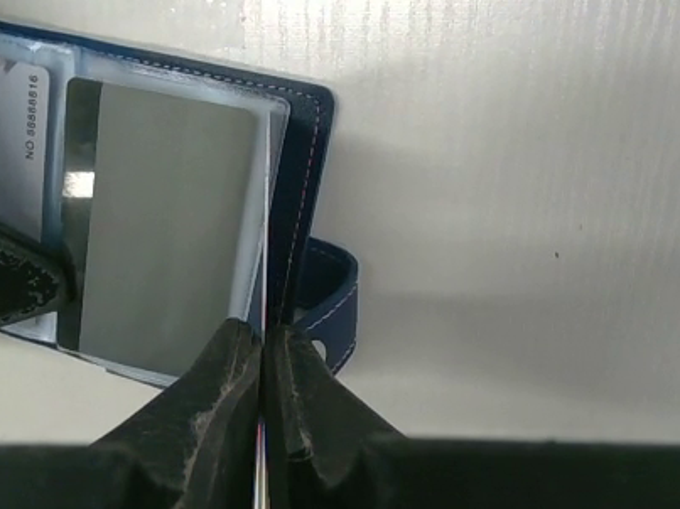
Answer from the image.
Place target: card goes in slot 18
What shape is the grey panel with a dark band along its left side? Rectangle with rounded corners
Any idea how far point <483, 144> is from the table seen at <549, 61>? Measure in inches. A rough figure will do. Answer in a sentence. The distance from point <483, 144> to the table seen at <549, 61> is 1 inch.
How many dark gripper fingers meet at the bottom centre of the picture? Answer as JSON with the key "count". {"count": 2}
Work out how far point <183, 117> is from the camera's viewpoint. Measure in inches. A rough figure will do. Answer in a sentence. The distance from the camera to point <183, 117> is 7 inches.
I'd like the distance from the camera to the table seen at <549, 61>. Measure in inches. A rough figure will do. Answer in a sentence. The distance between the lens and the table seen at <549, 61> is 7 inches.
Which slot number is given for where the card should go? The card should go in slot 18.
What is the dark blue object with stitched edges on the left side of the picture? A card holder or wallet
